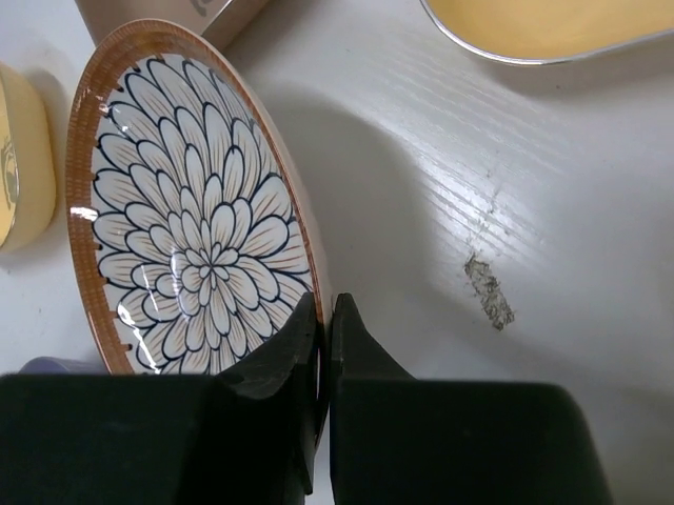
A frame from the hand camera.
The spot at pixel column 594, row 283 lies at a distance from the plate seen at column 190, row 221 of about 18.1 centimeters.
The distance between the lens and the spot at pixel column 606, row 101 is 14.7 centimeters.
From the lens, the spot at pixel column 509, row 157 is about 16.2 centimeters away.
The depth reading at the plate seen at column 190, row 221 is 20.7 centimeters.
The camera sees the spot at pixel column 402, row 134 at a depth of 18.0 centimeters.
